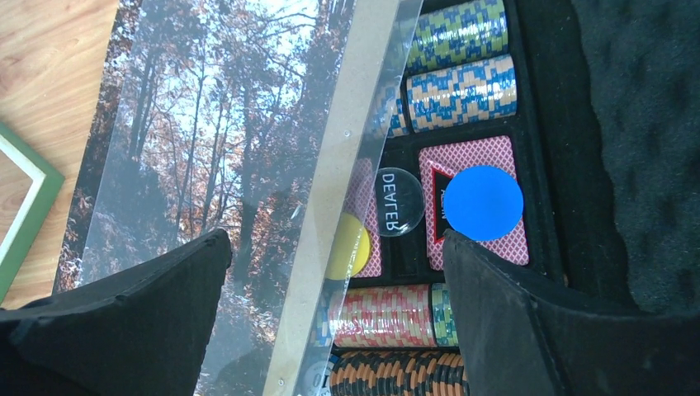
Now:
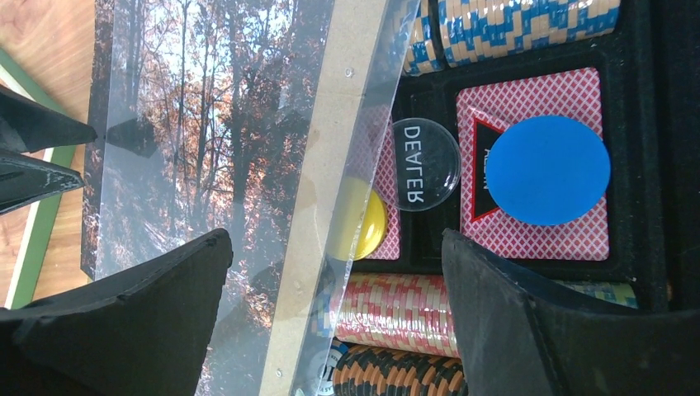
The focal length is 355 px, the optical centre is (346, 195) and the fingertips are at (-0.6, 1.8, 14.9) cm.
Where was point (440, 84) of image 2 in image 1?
[408, 144]
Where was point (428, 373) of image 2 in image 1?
[410, 363]
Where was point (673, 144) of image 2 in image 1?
[555, 182]
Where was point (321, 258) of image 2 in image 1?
[323, 275]
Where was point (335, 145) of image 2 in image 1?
[336, 185]
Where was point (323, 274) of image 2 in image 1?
[324, 287]
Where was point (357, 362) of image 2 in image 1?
[350, 364]
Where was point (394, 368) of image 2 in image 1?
[381, 364]
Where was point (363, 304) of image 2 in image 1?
[357, 310]
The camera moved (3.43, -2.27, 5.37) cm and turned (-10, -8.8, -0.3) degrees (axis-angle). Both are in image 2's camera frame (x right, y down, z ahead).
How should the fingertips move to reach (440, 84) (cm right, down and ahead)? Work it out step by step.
Same point in image 1: (408, 144)
Lens distortion: small
Without the rotation = (408, 144) rotated by (10, 8.8, 0.3) degrees = (471, 75)
Parallax in x = 471 - 440 = 31 px
Pixels from centre = 471 - 346 = 125 px
Depth = (focal length * move right - pixels from centre * move ahead) / parallax = (355 * 3.43 - 125 * 5.37) / 31 = (1217.65 - 671.25) / 31 = 546.4 / 31 = 17.6 cm
Right of the camera = (x - centre x) * depth / focal length = (440 - 346) * 17.6 / 355 = 4.7 cm
Down from the camera = (y - centre y) * depth / focal length = (84 - 195) * 17.6 / 355 = -5.5 cm
Offset = (right, down, depth) - fingertips = (4.7, -5.5, 17.6) - (-0.6, 1.8, 14.9) = (5.3, -7.3, 2.7) cm
Would closing now pinch that exact spot? no
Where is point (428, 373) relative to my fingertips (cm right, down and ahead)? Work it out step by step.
Same point in image 1: (410, 363)
Lens distortion: small
Without the rotation = (410, 363) rotated by (10, 8.8, 0.3) degrees = (462, 298)
Parallax in y = 298 - 373 = -75 px
Pixels from centre = 298 - 195 = 103 px
Depth = (focal length * move down - pixels from centre * move ahead) / parallax = (355 * (-2.27) - 103 * 5.37) / (-75) = (-805.85 - 553.11) / (-75) = -1358.96 / (-75) = 18.1 cm
Right of the camera = (x - centre x) * depth / focal length = (428 - 346) * 18.1 / 355 = 4.2 cm
Down from the camera = (y - centre y) * depth / focal length = (373 - 195) * 18.1 / 355 = 9.1 cm
Offset = (right, down, depth) - fingertips = (4.2, 9.1, 18.1) - (-0.6, 1.8, 14.9) = (4.8, 7.3, 3.2) cm
Would closing now pinch that exact spot? no
